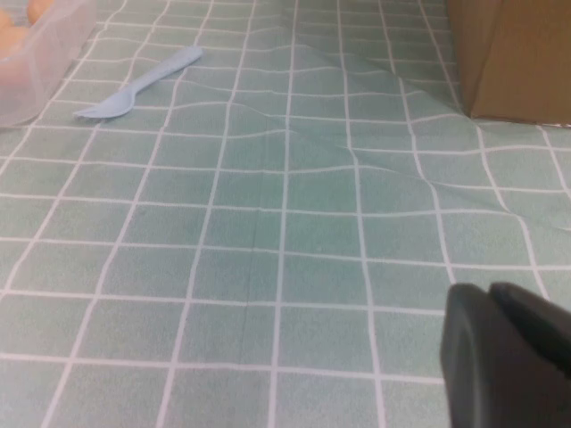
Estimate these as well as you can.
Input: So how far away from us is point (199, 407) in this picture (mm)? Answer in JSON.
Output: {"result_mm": 236}
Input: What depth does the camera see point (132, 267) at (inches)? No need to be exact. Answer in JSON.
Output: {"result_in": 12}
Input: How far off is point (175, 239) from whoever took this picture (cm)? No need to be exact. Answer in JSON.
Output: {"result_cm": 31}
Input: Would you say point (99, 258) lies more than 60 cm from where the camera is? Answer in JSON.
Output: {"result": false}
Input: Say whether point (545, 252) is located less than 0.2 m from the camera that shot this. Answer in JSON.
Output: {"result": false}
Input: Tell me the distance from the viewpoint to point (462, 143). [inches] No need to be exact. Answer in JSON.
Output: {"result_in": 16}
